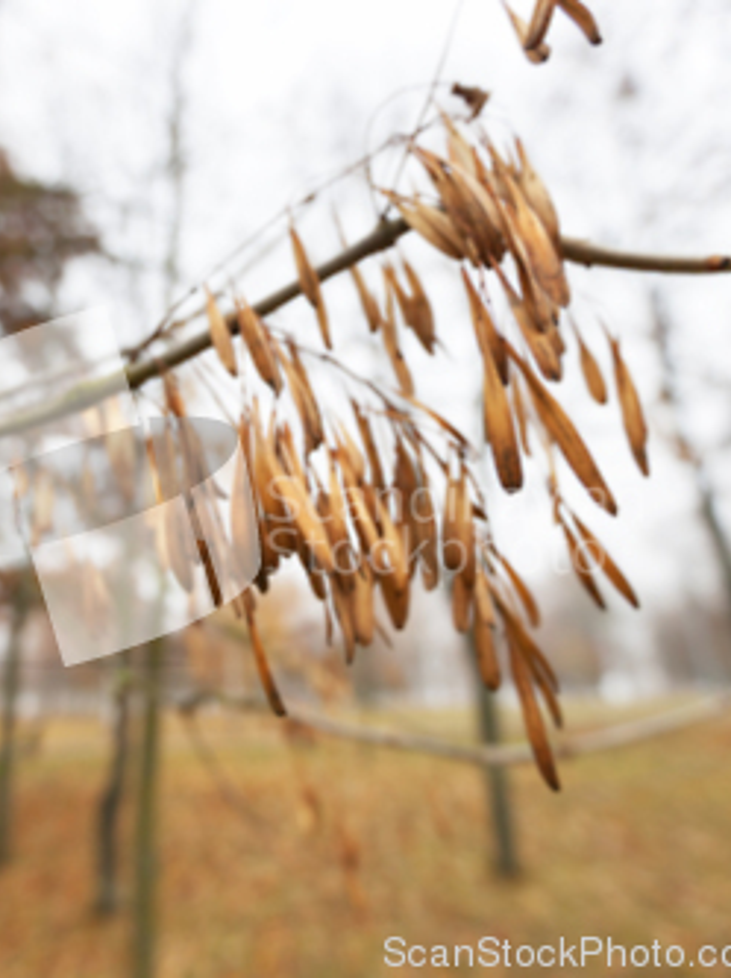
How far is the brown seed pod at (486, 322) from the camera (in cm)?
22.0
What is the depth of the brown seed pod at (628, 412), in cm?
23.9
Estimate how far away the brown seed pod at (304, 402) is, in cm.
23.4
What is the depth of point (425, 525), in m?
0.244
